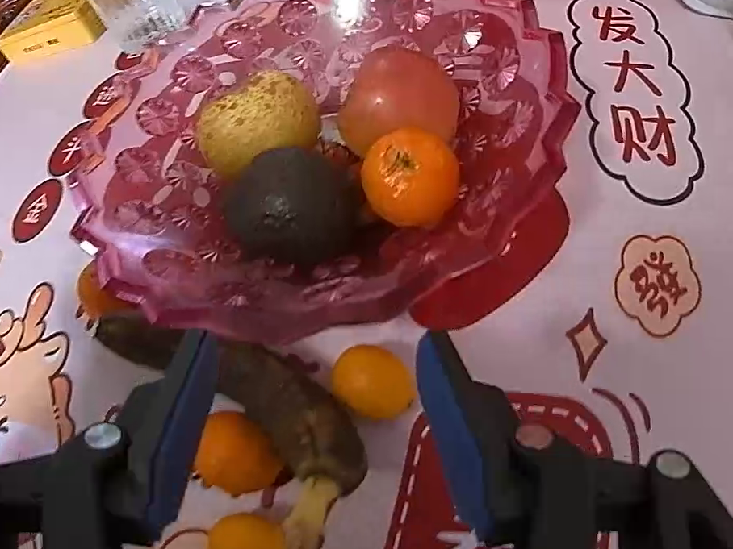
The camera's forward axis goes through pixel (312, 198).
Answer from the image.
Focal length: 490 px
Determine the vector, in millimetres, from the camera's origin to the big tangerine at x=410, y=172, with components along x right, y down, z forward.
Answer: 40, -17, 208
